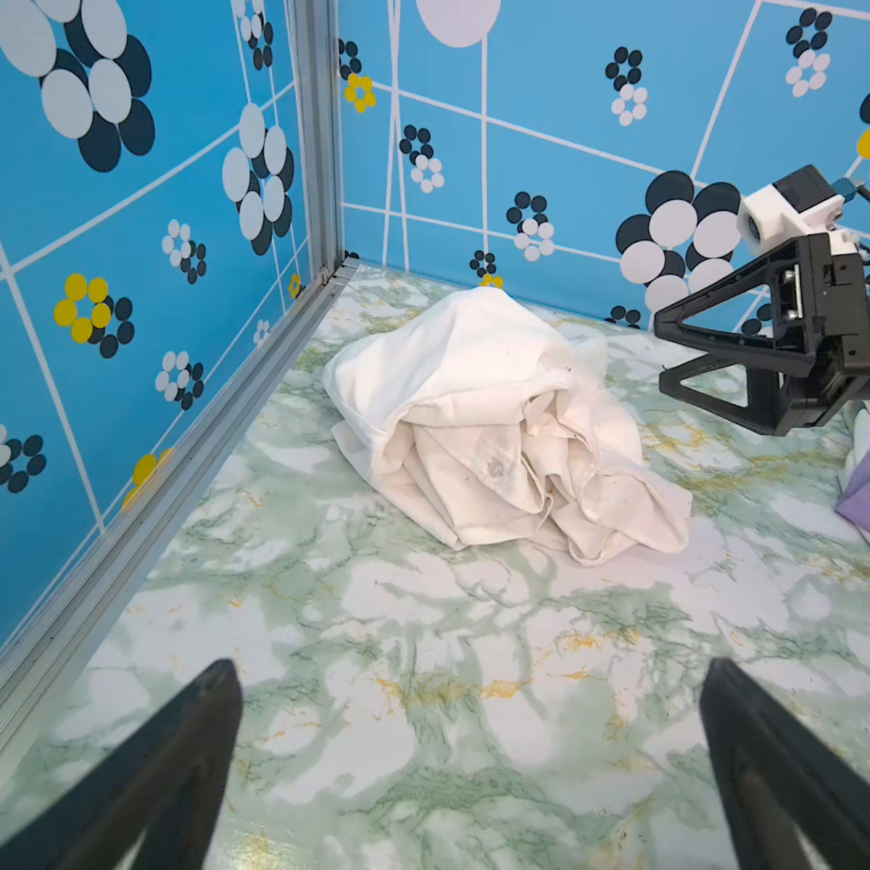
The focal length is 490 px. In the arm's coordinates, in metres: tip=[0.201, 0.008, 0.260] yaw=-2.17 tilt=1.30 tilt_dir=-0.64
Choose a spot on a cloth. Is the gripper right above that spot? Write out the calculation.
Cloth: at (494, 421)
Where the gripper would land: below the picture
Offset right in the picture ≈ 0.050 m
Offset up in the picture ≈ 0.225 m
Picture right, in the arm's axes = (cos(yaw), sin(yaw)) = (cos(-2.17), sin(-2.17)) = (-0.564, -0.826)
Picture up, in the arm's axes = (-sin(yaw), cos(yaw)) = (0.826, -0.564)
Move = offset right × picture right + offset up × picture up = 0.050 × (-0.564, -0.826) + 0.225 × (0.826, -0.564) = (0.158, -0.168) m
Target = tip + move = (0.201, 0.008) + (0.158, -0.168) = (0.359, -0.160) m
Length of the move = √(0.158² + (-0.168)²) = 0.231 m
Lined up (within 0.02 m)? 0.231 ≥ 0.02, so no
